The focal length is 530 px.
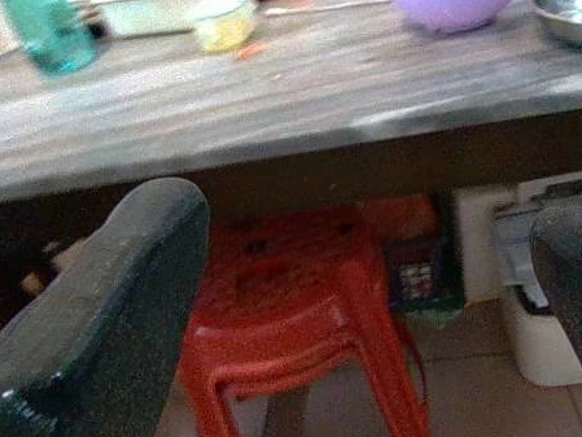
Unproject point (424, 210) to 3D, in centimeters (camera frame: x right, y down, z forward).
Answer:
(24.9, -1.5, 96.8)

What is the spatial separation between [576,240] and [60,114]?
0.527 meters

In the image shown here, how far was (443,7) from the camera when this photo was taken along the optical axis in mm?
424

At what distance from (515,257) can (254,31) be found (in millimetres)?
525

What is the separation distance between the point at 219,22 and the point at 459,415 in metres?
0.744

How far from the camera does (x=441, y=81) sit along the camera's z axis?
38.2cm

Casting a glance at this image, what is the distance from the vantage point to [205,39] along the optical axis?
55.1cm

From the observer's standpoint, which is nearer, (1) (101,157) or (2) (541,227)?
(2) (541,227)

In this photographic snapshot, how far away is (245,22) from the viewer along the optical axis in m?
0.561

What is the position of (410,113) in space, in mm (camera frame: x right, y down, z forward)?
(82, -72, 353)

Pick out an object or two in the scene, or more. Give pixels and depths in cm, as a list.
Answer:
- small pale cup [224, 23]: 54.1 cm

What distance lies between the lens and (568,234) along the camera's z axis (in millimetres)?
89

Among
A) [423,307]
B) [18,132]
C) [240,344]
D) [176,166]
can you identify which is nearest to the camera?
[176,166]

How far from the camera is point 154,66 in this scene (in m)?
0.579

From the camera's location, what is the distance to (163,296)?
0.082 meters

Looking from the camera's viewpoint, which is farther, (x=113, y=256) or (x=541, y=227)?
(x=541, y=227)

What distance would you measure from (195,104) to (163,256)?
40.1 cm

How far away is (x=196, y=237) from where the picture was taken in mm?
98
